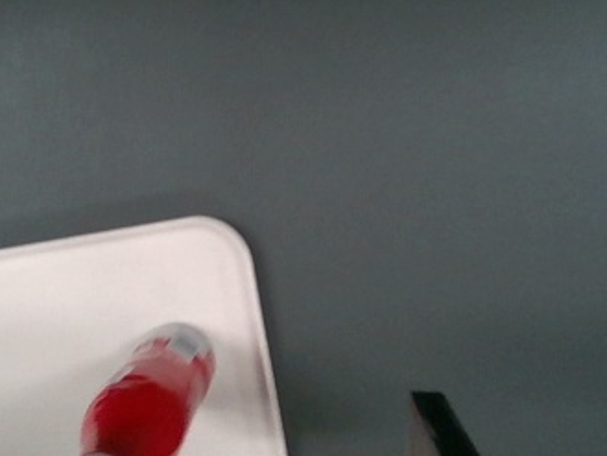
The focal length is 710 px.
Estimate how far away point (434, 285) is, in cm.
44.6
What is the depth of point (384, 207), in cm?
44.6
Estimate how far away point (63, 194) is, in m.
0.46
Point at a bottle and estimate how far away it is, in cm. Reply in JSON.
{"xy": [139, 420], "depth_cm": 33.6}
